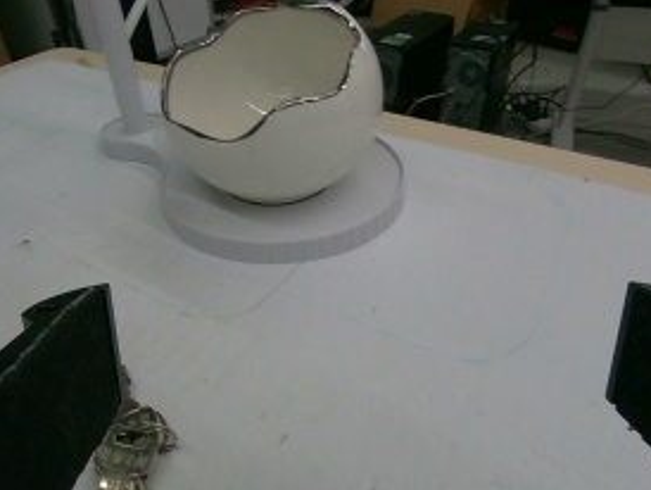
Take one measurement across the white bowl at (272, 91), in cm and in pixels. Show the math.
Real size ≈ 13.1 cm
Opposite edges: (162, 104), (381, 104)
Apparent size = 381 − 162 = 219 px
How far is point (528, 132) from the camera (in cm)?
185.2
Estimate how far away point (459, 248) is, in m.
0.310
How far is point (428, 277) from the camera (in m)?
0.291
